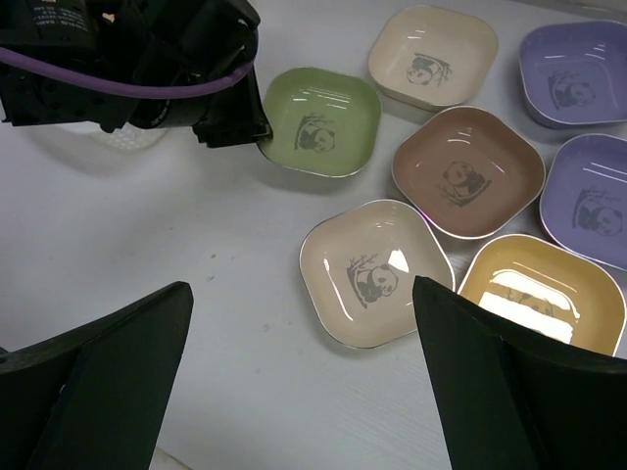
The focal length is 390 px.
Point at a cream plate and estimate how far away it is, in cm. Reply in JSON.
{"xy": [433, 54], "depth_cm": 51.2}
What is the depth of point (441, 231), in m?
0.435
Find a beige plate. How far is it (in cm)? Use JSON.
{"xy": [375, 271], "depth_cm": 43.0}
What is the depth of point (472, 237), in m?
0.394
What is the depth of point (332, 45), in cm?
53.9
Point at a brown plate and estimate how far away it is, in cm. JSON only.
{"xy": [468, 171], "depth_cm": 45.2}
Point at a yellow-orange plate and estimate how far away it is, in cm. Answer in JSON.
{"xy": [540, 294], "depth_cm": 39.5}
